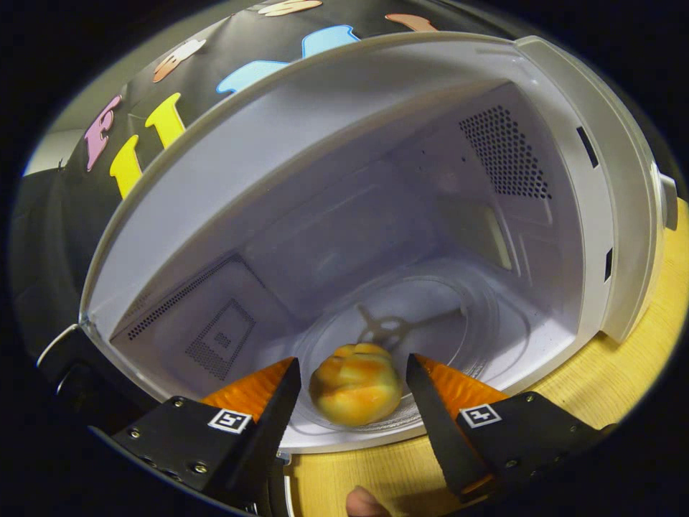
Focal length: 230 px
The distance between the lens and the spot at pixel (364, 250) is 11.0 inches.
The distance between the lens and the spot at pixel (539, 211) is 3.7 inches.
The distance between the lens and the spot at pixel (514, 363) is 4.2 inches.
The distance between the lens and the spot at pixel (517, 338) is 4.7 inches.
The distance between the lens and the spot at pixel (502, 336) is 5.1 inches.
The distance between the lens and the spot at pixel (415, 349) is 6.5 inches.
